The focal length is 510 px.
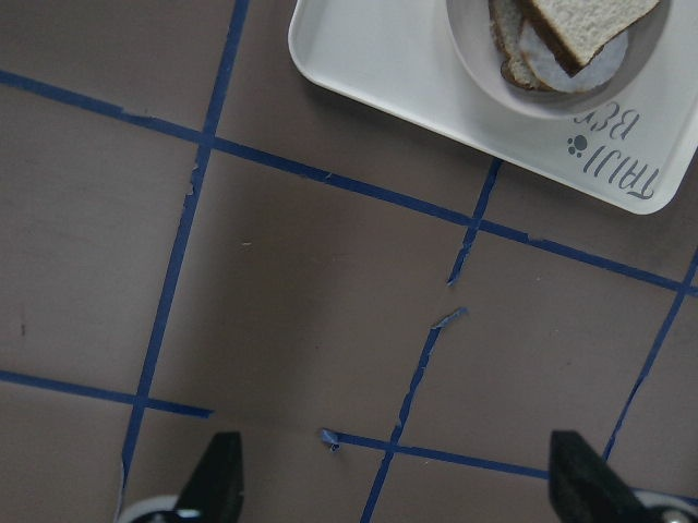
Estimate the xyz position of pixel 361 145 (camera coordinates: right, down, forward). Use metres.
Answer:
(0.008, -0.099, 0.424)

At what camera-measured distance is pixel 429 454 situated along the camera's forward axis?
1.675 feet

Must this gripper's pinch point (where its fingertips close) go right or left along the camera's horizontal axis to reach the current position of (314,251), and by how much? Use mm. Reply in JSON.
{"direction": "left", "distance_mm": 45}

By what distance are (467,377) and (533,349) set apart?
0.073 metres

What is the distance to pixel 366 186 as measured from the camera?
0.433 m

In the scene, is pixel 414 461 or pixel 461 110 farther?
pixel 414 461

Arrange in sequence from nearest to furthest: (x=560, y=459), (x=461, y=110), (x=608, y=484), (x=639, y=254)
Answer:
1. (x=608, y=484)
2. (x=560, y=459)
3. (x=461, y=110)
4. (x=639, y=254)

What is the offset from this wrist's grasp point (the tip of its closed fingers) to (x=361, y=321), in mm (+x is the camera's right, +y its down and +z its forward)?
(-4, -4, 300)

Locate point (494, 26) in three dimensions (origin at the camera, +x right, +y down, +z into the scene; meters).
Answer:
(0.117, -0.195, 0.416)

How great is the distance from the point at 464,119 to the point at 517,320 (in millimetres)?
197

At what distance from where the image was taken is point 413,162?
1.429ft

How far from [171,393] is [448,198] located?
301 millimetres

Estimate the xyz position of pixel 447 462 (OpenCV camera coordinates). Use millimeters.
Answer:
(98, 204, 517)

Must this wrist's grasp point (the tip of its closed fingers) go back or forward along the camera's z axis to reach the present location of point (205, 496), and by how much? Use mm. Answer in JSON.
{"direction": "back", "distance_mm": 47}

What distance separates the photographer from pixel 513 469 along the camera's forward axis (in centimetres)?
53.5

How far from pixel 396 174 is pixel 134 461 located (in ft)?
1.150

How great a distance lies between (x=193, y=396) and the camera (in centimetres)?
45.5

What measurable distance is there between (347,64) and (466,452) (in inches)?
15.34

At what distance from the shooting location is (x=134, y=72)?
38.1 centimetres

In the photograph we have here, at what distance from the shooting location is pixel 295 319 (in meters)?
0.451

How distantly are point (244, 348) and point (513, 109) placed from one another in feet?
1.033

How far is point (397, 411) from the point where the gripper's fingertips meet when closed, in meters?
0.342

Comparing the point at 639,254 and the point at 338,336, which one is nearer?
the point at 338,336

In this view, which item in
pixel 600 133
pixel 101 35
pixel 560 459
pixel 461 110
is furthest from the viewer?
pixel 600 133

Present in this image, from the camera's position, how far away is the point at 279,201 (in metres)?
0.424

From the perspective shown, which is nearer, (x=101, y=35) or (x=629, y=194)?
(x=101, y=35)

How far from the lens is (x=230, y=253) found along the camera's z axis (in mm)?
428
